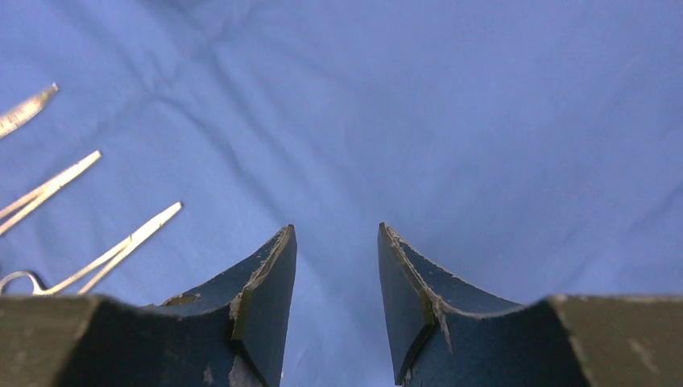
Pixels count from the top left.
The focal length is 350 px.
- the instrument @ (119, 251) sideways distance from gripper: Left by 15.9 cm.
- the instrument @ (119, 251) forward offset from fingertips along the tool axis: 4.6 cm.
